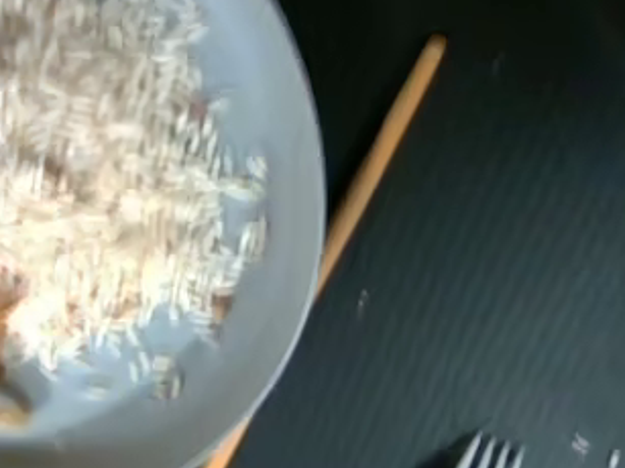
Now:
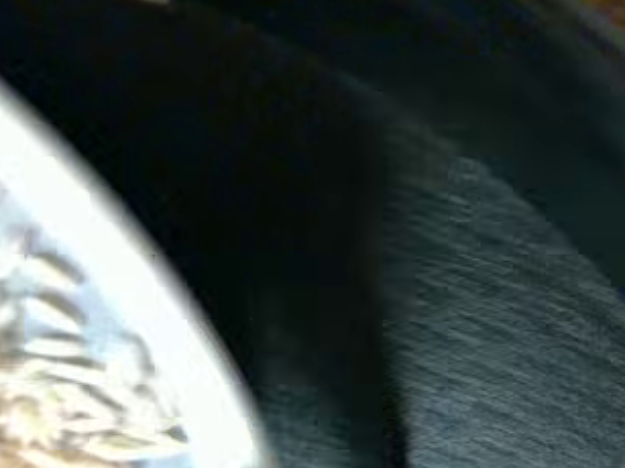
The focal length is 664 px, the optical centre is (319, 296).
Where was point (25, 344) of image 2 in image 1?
out of view
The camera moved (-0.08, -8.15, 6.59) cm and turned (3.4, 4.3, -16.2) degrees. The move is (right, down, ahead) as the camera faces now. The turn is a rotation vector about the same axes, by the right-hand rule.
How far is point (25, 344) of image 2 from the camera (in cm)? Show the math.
Match in image 1: out of view, so can't triangulate
Depth ≈ 8.6 cm
